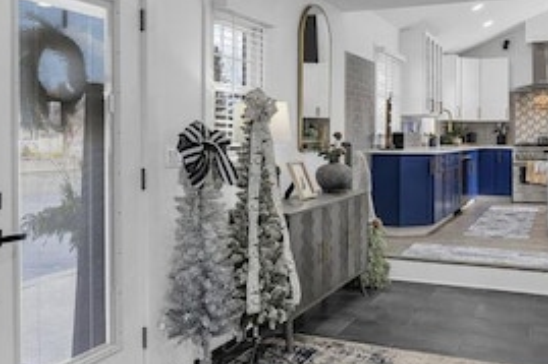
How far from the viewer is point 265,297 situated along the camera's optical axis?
11.6 ft

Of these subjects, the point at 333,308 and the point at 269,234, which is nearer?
the point at 269,234

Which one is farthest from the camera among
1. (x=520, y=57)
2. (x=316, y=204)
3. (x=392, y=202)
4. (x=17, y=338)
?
(x=520, y=57)

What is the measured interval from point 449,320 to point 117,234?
8.43 feet

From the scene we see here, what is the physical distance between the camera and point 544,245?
663 centimetres

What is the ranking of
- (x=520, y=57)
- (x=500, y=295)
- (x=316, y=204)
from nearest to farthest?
(x=316, y=204), (x=500, y=295), (x=520, y=57)

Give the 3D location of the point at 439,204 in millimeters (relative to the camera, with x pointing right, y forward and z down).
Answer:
(2151, 8020, 278)

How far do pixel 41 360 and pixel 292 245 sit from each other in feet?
5.31

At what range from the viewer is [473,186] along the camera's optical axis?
36.9 feet

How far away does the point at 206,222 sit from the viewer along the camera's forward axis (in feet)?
10.9

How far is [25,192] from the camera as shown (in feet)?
8.52

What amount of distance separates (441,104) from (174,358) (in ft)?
25.7

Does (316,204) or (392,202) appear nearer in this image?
(316,204)

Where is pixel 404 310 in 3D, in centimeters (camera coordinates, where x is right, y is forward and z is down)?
(99, 473, 96)

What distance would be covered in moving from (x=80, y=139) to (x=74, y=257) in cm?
53

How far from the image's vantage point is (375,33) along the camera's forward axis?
7.60 metres

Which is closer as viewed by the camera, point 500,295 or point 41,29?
point 41,29

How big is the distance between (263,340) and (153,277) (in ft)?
3.32

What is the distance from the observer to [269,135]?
11.7 feet

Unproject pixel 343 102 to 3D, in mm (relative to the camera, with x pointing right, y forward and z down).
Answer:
(689, 6057, -792)

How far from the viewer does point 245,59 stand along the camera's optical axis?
4.22 meters

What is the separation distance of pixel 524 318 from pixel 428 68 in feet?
18.2

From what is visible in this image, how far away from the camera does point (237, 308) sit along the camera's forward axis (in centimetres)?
342
